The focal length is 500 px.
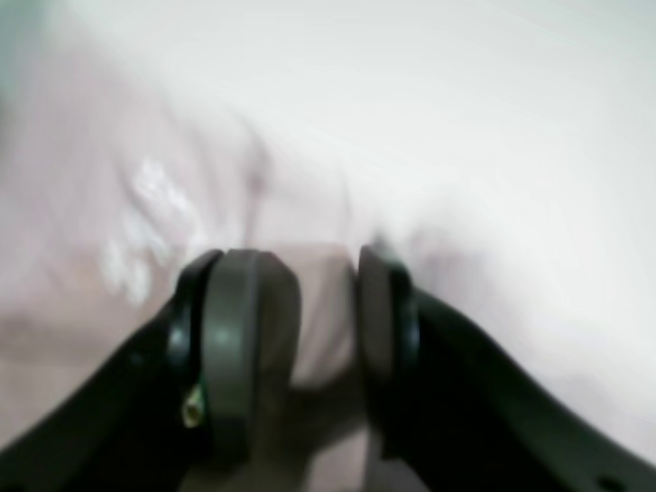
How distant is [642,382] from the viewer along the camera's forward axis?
14.9cm

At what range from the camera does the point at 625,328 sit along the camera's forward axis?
0.505ft

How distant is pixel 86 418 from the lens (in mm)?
63

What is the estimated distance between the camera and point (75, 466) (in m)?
0.054

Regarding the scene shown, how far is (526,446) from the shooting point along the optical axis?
0.191ft

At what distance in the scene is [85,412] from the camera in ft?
0.210

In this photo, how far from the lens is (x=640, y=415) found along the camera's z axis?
0.145 metres

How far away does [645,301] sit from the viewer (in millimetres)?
157

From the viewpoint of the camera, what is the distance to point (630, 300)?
15.7cm
